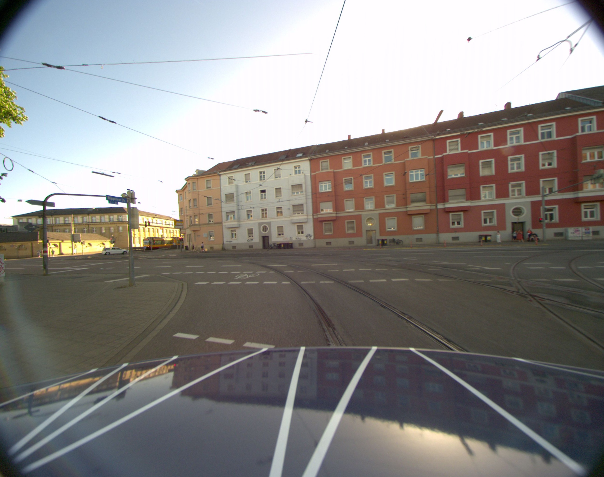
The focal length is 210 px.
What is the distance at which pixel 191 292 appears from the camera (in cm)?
739

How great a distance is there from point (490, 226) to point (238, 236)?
38.7 m

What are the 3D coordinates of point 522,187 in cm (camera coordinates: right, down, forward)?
(2790, -682, 2703)

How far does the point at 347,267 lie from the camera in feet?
34.9

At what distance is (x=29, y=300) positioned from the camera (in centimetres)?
720

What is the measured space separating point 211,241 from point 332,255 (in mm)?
31252

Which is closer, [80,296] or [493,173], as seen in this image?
[80,296]

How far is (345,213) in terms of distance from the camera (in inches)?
1326

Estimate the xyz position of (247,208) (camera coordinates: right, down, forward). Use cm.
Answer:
(-1020, -593, 3911)

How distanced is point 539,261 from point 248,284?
1327 centimetres

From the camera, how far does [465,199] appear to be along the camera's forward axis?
2839 cm

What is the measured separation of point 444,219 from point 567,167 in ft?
46.4

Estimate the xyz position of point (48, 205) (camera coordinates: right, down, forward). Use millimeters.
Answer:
(-16672, -2313, 13878)

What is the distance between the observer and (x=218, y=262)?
17.5 m

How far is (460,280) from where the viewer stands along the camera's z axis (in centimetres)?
706

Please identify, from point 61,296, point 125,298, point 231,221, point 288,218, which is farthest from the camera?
point 231,221

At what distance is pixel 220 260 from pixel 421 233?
88.9ft

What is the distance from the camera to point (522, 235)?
26040mm

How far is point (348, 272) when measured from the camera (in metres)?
9.50

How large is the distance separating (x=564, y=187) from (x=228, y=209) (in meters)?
47.7

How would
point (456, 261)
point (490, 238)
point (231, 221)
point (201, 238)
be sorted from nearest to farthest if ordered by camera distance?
point (456, 261)
point (490, 238)
point (231, 221)
point (201, 238)

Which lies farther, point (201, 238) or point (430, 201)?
point (201, 238)

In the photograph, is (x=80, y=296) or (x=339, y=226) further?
(x=339, y=226)
